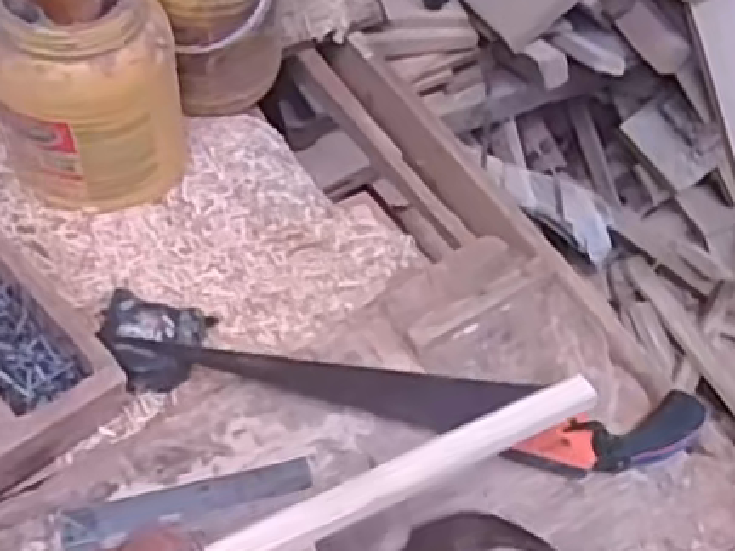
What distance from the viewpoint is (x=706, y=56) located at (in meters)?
1.379

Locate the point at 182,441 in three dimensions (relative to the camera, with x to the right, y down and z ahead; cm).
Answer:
(-15.0, 13.7, 80.6)

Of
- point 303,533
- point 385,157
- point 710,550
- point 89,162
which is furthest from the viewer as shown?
point 385,157

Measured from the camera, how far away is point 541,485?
31.03 inches

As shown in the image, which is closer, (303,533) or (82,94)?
(303,533)

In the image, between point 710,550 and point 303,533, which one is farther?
point 710,550

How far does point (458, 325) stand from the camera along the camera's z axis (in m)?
0.865

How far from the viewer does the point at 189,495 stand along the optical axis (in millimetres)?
777

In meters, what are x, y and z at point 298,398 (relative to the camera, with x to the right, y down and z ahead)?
(-0.057, 0.106, 0.832)

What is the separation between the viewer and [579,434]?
2.620 ft

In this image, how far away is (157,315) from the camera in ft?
2.808

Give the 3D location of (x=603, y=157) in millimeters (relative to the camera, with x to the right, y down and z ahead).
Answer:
(426, -212, 1726)

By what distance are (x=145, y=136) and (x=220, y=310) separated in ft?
0.550

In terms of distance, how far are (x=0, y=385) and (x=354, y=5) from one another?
0.624m

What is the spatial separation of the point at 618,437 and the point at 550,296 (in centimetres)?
16.3

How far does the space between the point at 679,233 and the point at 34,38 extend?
1.296m

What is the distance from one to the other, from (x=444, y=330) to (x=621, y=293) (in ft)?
2.909

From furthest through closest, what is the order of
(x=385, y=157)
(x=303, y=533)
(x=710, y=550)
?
(x=385, y=157) → (x=710, y=550) → (x=303, y=533)

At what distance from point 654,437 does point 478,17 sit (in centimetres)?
78.5

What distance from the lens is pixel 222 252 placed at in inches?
37.12

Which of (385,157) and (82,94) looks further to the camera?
(385,157)

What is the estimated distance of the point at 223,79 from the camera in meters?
1.003

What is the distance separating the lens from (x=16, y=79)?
0.810 m
